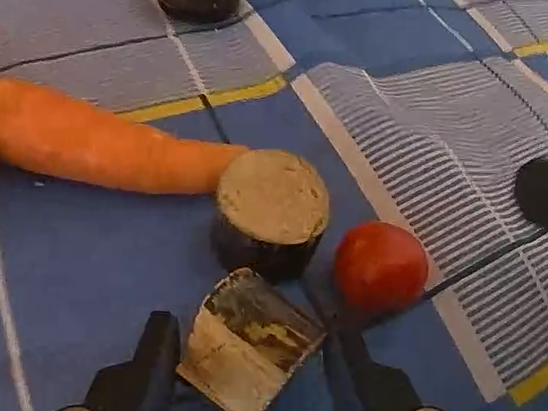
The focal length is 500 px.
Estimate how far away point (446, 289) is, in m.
0.160
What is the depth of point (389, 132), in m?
0.193
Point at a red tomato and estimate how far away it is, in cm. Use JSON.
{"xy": [379, 264], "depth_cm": 14.2}
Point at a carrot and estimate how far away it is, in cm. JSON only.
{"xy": [100, 142], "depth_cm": 15.8}
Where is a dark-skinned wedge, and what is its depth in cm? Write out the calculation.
Position in the image: (251, 353)
Opposite edges: (199, 308), (288, 381)
Span in pixels = √((288 - 199)² + (381 - 308)²) = 115 px
Real span ≈ 2.7 cm
Depth = focal length · real span / span in pixels = 500 · 2.7 / 115 = 11.7 cm
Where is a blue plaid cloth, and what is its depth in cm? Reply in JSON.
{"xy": [107, 278], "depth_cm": 15.0}
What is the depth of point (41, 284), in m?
0.145
